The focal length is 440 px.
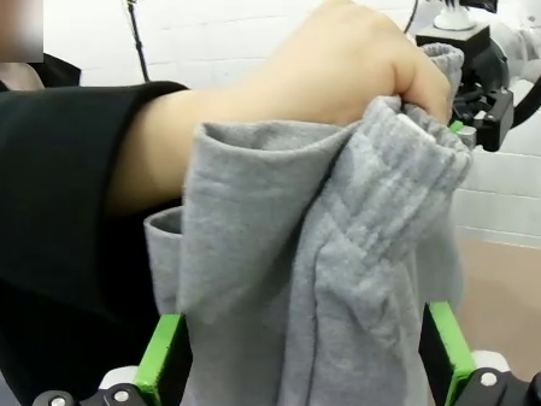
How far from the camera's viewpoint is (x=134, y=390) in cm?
9.4

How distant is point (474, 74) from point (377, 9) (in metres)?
1.538

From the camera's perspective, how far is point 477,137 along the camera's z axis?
11.69 inches

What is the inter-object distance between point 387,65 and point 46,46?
3.229 meters

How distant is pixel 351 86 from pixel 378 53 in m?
0.026

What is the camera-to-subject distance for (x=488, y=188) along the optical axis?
180.4 cm

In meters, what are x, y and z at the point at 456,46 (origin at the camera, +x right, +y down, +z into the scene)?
(0.156, -0.128, 0.324)

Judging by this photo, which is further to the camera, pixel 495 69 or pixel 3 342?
pixel 3 342

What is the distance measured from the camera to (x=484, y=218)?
6.178 ft

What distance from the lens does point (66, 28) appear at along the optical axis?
8.248ft

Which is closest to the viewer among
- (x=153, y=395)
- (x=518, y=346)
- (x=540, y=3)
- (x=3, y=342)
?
(x=153, y=395)

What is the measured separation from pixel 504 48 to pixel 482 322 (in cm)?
49.7

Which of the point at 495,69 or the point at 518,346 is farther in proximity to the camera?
the point at 518,346

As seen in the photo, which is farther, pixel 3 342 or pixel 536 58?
pixel 3 342

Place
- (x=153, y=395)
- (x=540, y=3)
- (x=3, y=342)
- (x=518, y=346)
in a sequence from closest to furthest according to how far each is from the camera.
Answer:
(x=153, y=395)
(x=540, y=3)
(x=3, y=342)
(x=518, y=346)

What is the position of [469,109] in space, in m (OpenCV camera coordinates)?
(0.162, -0.074, 0.323)

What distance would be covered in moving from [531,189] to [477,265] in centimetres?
115.1

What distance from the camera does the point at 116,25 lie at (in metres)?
2.314

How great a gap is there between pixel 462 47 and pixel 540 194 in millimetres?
1681

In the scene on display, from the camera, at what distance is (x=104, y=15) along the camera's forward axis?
231.6 cm

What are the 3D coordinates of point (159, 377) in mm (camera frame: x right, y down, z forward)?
(-28, 44, 102)

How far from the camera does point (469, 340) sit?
2.116 feet

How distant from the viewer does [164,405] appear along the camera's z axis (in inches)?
3.93
